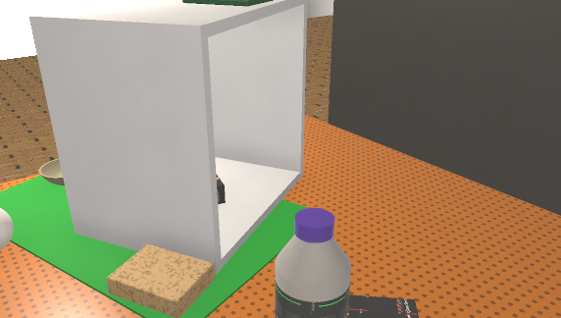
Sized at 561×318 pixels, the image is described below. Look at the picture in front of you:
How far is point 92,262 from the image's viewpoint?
0.541 m

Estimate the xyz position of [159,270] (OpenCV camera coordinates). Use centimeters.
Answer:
(-12.4, 11.4, 49.5)

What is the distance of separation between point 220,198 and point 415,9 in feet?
1.641

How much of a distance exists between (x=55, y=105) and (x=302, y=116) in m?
0.327

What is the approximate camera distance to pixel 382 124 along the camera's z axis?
1.005 metres

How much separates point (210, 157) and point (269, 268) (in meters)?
0.151

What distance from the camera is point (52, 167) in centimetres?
73.9

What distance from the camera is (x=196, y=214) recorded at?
1.650ft

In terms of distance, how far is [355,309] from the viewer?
1.453 ft

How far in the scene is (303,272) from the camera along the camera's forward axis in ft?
1.198

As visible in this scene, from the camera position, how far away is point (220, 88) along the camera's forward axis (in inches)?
28.87

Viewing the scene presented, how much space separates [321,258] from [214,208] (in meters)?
0.164

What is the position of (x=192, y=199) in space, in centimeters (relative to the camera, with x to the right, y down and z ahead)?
(-9.0, 4.2, 49.8)

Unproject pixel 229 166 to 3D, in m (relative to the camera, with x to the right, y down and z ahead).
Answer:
(-0.079, 0.012, 0.752)

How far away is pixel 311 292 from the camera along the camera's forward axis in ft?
1.196

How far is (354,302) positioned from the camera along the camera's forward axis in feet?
1.480
